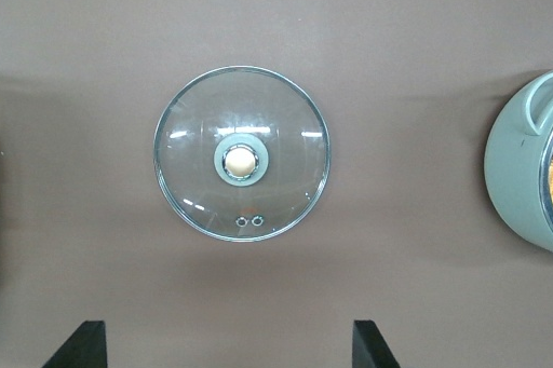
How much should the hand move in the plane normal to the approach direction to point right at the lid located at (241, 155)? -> To line the gripper up with the lid located at (241, 155) in its own frame, it should move 1.0 centimeters left and 5.1 centimeters up.
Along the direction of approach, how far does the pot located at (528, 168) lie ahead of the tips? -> Approx. 30.0 centimeters.
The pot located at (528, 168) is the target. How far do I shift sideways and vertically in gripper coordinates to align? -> The gripper should go 31.0 centimeters right and 4.0 centimeters up.
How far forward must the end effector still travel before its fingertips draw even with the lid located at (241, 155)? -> Looks like 35.5 centimeters.
